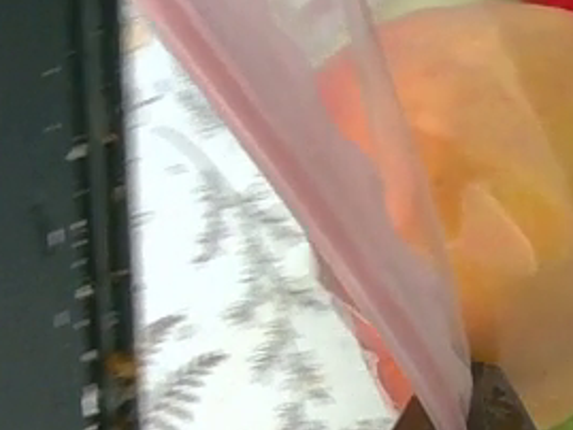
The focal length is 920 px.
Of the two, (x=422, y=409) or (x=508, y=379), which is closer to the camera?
(x=422, y=409)

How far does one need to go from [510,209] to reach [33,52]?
0.256m

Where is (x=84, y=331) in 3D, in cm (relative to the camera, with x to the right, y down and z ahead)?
(-6.9, 4.1, 34.1)

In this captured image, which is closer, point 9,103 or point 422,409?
point 422,409

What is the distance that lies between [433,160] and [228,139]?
211 millimetres

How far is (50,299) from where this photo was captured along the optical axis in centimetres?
34.3

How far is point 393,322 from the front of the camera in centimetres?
11.0

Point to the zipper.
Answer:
(201, 28)

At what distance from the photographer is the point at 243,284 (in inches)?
13.21

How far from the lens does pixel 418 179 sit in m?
0.133

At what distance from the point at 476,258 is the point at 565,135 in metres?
0.025

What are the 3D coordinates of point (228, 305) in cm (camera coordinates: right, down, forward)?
(-1.9, 3.2, 33.5)

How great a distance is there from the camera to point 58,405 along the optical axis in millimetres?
339

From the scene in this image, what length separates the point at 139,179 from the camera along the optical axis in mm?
344

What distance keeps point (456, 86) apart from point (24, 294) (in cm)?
23.9

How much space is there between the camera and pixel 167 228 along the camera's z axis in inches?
13.43

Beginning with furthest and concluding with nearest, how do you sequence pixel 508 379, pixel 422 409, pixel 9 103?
pixel 9 103, pixel 508 379, pixel 422 409

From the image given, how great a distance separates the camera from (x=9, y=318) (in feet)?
1.127
